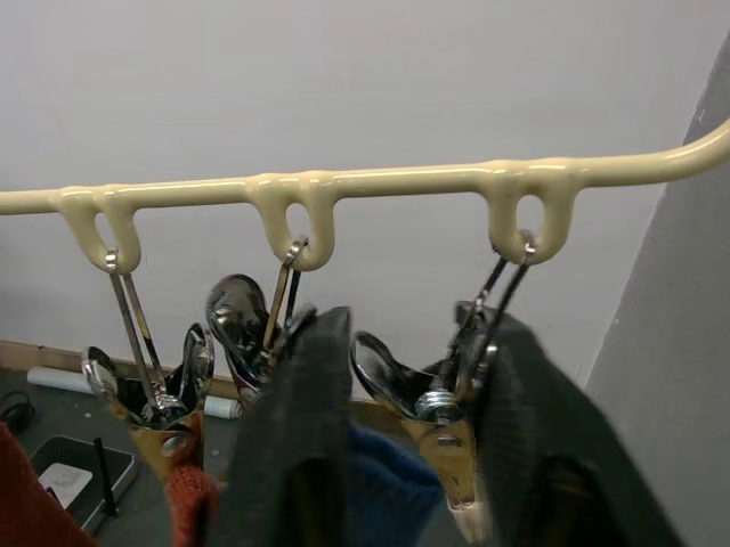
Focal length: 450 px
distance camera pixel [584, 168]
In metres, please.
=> 0.087 m.
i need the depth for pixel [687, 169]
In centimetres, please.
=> 9.0 cm.
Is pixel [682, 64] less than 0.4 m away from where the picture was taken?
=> No.
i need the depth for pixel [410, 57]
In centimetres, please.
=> 69.4 cm.
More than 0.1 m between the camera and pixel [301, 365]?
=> No.
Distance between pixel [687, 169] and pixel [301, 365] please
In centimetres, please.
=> 8.6 cm.
